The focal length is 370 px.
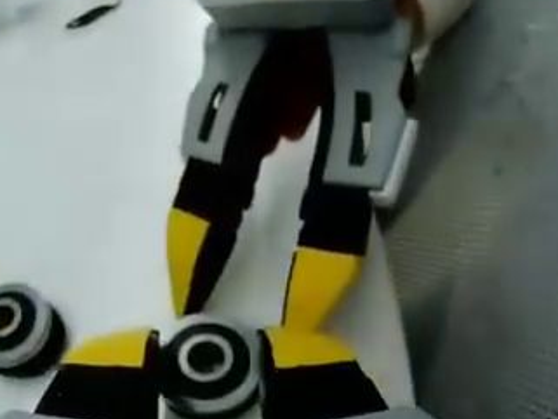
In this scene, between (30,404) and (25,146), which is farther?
(25,146)

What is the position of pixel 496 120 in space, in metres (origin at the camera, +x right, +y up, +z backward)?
(0.122, 0.042, -0.174)

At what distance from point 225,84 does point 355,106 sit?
0.056 meters

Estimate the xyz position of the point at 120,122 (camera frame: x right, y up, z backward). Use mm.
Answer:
(-121, 66, -260)

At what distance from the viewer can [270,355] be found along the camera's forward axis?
0.100 meters

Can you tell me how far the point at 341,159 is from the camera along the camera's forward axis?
0.405 feet

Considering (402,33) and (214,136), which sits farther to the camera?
(214,136)

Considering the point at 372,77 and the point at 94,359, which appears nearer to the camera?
the point at 94,359

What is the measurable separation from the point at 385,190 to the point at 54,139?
240 millimetres

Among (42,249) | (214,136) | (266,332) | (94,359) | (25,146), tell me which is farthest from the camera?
(25,146)

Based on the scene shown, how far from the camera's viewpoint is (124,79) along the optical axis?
313mm

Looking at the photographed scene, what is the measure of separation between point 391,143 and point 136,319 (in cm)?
12.6

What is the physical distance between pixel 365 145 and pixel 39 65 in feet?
1.325

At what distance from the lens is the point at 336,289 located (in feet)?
0.402

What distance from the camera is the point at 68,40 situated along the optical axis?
0.399 metres

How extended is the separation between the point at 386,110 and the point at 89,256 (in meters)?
0.154

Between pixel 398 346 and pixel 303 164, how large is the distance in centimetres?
12.9

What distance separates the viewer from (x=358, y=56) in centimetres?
12.4

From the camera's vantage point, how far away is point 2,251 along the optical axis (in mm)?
162

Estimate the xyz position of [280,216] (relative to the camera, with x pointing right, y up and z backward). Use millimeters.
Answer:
(1, -4, -202)

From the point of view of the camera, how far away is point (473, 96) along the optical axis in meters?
0.188

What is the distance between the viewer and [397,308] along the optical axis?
0.166m

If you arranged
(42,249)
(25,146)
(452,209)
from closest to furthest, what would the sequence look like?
(42,249) < (452,209) < (25,146)
